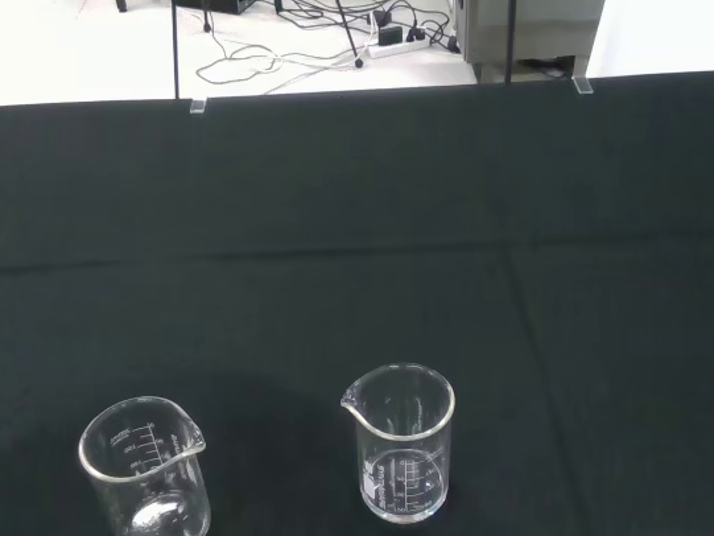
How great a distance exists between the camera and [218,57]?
270.3 centimetres

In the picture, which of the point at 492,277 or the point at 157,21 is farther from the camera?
the point at 157,21

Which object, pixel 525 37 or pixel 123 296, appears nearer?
pixel 123 296

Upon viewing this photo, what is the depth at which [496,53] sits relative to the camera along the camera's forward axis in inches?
90.81

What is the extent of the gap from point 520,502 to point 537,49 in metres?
1.914

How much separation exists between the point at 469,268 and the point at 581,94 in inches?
15.15

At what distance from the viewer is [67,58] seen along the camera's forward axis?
2.703 metres

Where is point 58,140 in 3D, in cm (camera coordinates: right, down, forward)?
(-35.4, -15.1, 97.7)

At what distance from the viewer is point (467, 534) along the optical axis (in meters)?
0.552

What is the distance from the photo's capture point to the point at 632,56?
1703mm

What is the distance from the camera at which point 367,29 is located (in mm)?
2843

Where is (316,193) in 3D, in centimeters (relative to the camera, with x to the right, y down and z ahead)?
(-4.4, -8.1, 87.7)

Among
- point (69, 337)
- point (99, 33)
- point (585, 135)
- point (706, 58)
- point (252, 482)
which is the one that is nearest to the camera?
point (252, 482)

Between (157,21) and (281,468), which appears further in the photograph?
(157,21)

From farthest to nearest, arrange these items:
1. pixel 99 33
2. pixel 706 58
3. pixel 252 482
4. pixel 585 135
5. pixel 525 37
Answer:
pixel 99 33
pixel 525 37
pixel 706 58
pixel 585 135
pixel 252 482

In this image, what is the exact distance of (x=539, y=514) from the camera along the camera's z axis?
56.3 cm

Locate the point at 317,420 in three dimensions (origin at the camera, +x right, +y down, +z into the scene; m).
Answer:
(-0.031, 0.120, 0.634)

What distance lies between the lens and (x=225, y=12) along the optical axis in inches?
116.96

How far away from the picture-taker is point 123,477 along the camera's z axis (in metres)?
0.546

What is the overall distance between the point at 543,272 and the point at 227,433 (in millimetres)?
333

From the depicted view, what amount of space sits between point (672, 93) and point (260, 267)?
594mm

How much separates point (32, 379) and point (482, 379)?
1.222ft

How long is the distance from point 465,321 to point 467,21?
5.661 feet
